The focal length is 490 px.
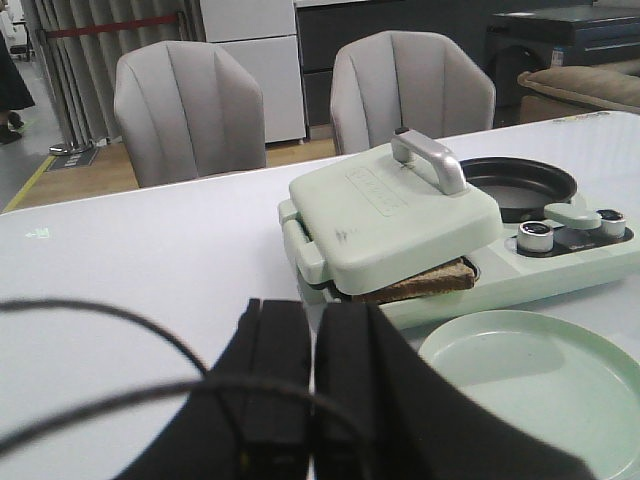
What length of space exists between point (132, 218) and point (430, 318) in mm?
531

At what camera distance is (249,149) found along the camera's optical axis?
1.777 m

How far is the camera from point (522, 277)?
1.524ft

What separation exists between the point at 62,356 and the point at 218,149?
53.24 inches

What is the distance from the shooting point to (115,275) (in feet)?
2.097

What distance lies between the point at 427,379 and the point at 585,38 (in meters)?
2.235

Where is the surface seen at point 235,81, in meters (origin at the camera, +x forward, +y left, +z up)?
(1.693, 0.294, 0.469)

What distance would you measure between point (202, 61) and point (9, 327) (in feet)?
4.355

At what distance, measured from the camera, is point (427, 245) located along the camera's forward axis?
430 millimetres

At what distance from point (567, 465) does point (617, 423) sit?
1.262ft

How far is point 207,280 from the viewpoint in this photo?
1.999 ft

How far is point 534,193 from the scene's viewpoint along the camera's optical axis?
627 mm

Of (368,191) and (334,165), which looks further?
(334,165)

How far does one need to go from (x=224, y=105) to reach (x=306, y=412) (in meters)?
1.743

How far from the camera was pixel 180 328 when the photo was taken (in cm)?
52.9

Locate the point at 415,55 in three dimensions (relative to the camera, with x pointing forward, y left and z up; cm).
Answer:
(145.6, -28.0, 47.9)

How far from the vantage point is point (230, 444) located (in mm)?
69

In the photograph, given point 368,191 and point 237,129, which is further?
point 237,129

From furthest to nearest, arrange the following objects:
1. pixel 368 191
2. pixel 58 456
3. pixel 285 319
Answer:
pixel 368 191, pixel 58 456, pixel 285 319

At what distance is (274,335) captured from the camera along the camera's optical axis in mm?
99

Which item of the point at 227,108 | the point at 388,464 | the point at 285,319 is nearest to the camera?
the point at 388,464

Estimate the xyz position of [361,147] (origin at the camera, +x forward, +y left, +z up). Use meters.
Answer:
(1.421, -0.118, 0.204)
